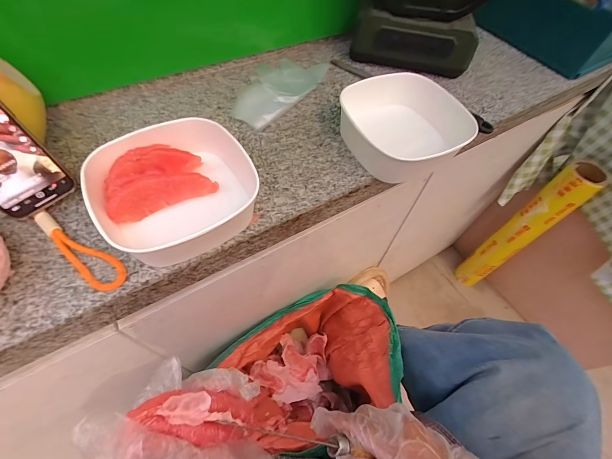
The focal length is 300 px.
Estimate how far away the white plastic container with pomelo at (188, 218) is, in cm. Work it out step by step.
Opposite edges: (94, 224), (250, 158)
Actual size ≈ 19.6 cm
Size in pixels = √((250 - 94)² + (224 - 158)²) = 169 px
Depth = focal length × actual size / size in pixels = 300 × 19.6 / 169 = 34.8 cm
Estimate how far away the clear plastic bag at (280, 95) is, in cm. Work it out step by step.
Opposite edges: (249, 126), (328, 63)
Actual size ≈ 16.3 cm
Size in pixels = √((328 - 249)² + (126 - 63)²) = 101 px
Depth = focal length × actual size / size in pixels = 300 × 16.3 / 101 = 48.4 cm
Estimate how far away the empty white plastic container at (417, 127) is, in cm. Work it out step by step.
Opposite edges: (340, 127), (478, 127)
Actual size ≈ 19.8 cm
Size in pixels = 478 - 340 = 138 px
Depth = focal length × actual size / size in pixels = 300 × 19.8 / 138 = 43.0 cm
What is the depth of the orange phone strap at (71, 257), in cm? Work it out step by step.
Opposite edges: (33, 216), (126, 279)
Actual size ≈ 11.8 cm
Size in pixels = √((126 - 33)² + (279 - 216)²) = 112 px
Depth = focal length × actual size / size in pixels = 300 × 11.8 / 112 = 31.6 cm
